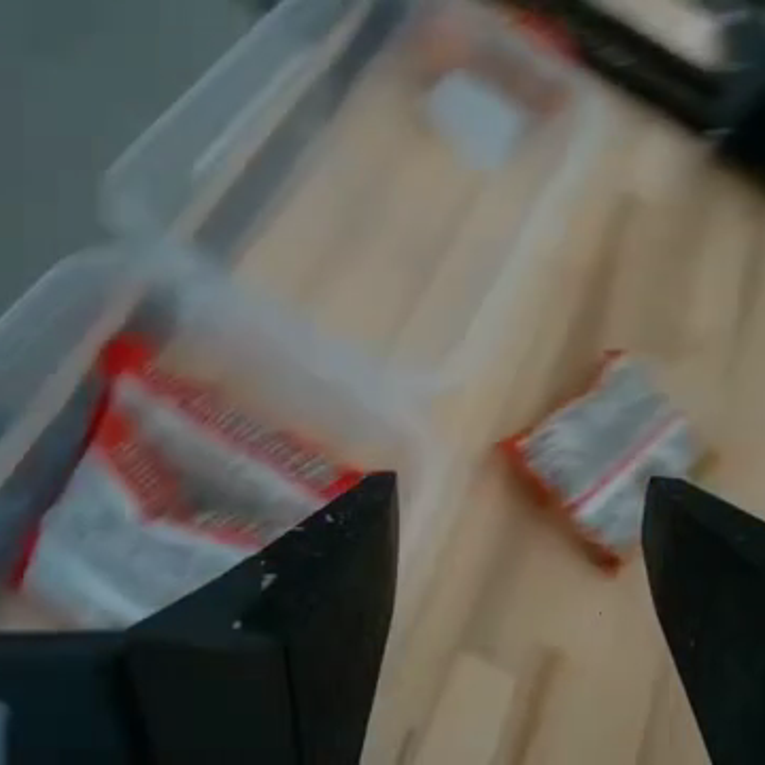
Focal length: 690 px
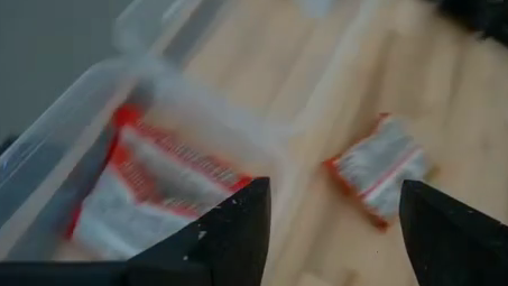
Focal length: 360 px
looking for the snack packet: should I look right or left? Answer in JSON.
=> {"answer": "right"}
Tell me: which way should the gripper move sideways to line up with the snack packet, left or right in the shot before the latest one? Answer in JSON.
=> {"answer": "right"}
